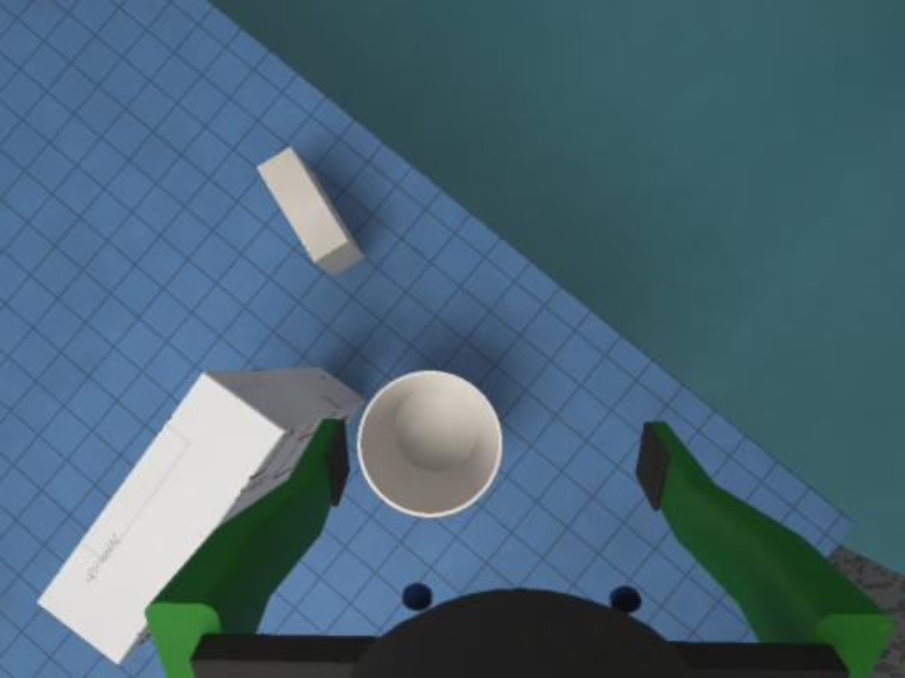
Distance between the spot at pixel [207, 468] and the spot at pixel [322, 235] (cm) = 18.9
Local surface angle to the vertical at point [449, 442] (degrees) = 90
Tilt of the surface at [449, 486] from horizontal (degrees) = 80
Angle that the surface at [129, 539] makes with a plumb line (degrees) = 90
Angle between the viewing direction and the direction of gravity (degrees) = 3
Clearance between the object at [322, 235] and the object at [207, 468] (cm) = 7.6
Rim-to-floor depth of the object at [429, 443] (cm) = 7.1
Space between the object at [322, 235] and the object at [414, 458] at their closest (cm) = 10.4
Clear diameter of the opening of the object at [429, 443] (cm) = 9.1
